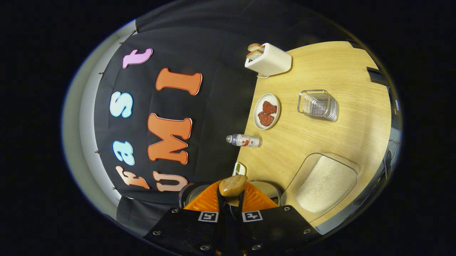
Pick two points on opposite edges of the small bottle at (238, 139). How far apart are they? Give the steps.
Actual span ≈ 17.6 cm
Edge pixels: (226, 138), (261, 142)
Span in the image = √((261 - 226)² + (142 - 138)²) = 35 px
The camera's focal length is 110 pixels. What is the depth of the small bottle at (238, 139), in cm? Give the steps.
Depth = focal length · actual span / span in the image = 110 · 17.6 / 35 = 55.3 cm
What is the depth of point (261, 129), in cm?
60.2
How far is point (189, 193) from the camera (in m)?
0.346
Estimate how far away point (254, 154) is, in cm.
63.0
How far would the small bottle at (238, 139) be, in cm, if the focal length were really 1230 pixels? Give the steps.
Depth = focal length · actual span / span in the image = 1230 · 17.6 / 35 = 618.5 cm
